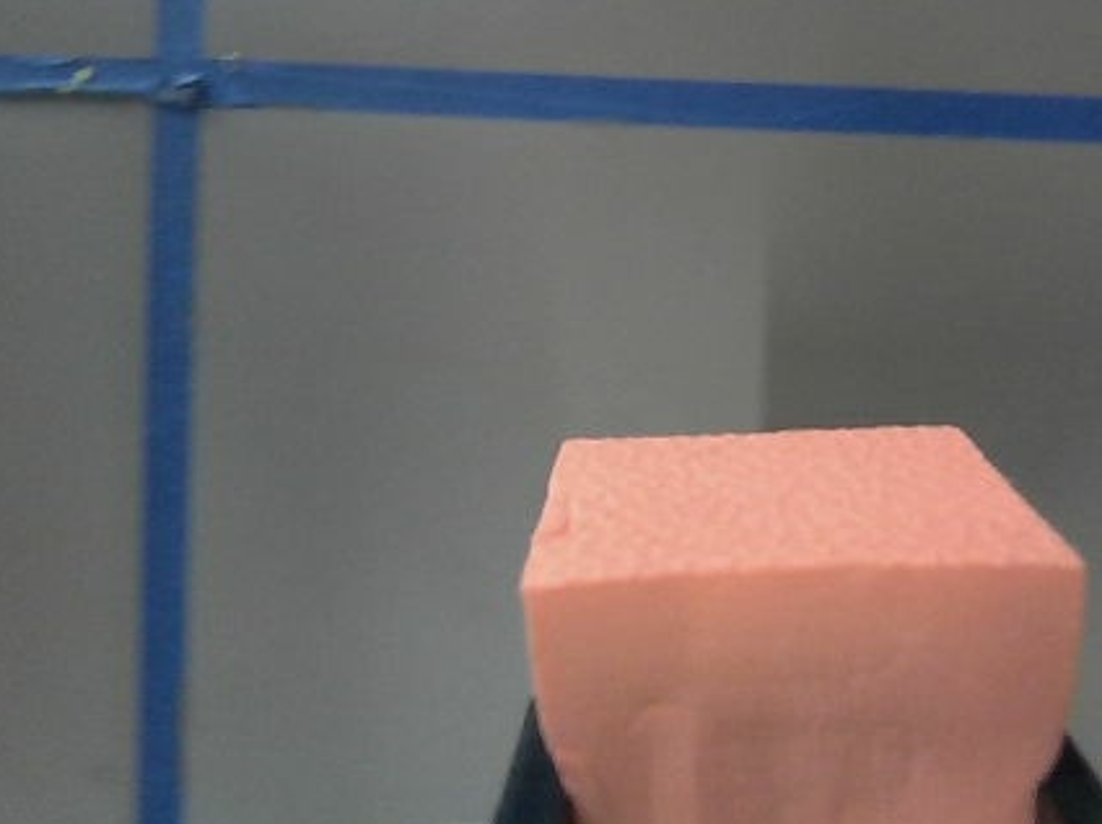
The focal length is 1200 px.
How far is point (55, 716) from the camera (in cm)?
25.3
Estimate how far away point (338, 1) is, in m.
0.252
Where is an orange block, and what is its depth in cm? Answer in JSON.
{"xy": [807, 638], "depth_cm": 13.2}
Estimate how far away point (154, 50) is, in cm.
25.2
